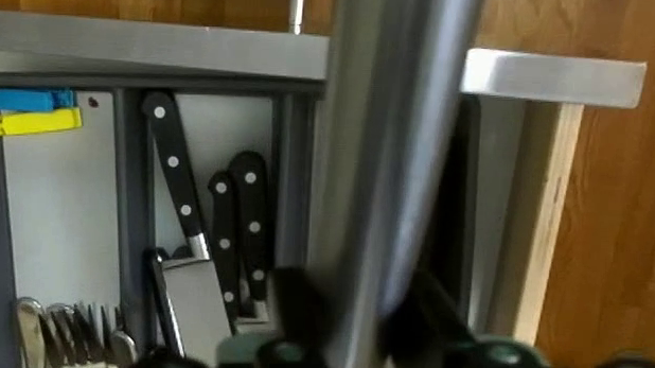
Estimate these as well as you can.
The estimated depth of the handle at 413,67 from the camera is 0.128 m.
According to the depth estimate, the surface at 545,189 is 0.421 m from the camera.
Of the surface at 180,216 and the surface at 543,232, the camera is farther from the surface at 180,216.
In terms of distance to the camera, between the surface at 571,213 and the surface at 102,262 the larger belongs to the surface at 571,213.
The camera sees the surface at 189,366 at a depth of 0.118 m.
